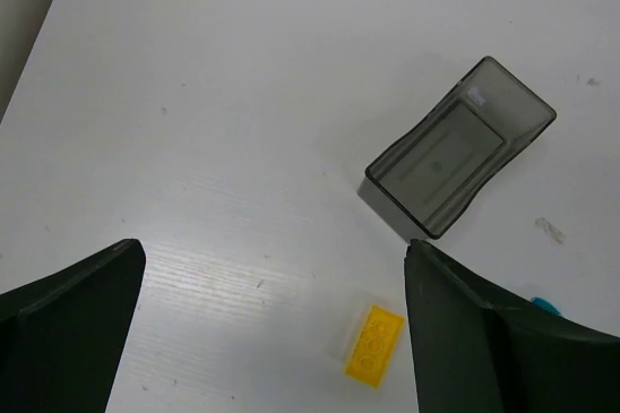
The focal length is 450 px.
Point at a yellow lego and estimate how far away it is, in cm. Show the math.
Position in the image: (367, 364)
Edge pixels: (360, 381), (388, 311)
Size in the image = √((388 - 360)² + (381 - 311)²) = 75 px
True size ≈ 6.1 cm
Depth = focal length · true size / size in the image = 450 · 6.1 / 75 = 36.6 cm
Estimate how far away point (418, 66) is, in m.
0.454
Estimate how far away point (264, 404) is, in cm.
37.7
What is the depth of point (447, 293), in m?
0.097
